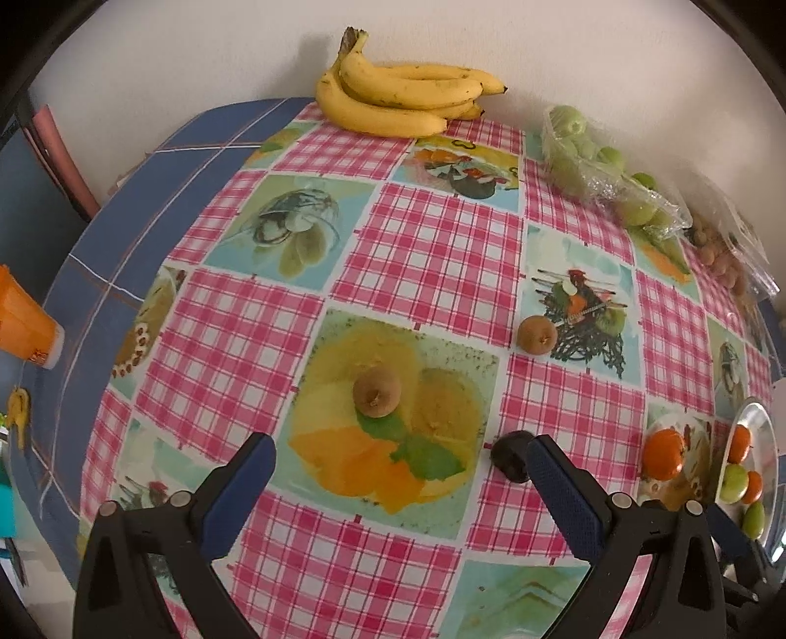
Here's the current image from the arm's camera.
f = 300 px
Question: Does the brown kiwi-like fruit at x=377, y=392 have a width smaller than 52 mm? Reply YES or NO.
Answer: YES

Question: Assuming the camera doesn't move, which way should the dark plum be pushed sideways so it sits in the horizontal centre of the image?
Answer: left

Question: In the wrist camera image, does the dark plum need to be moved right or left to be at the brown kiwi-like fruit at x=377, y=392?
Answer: left

